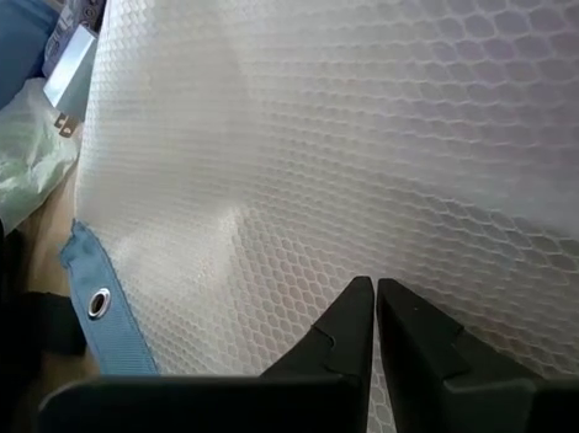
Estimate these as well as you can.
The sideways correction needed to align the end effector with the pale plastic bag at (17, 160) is 19.7 cm to the left.
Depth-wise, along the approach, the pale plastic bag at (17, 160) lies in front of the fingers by 13.0 cm.
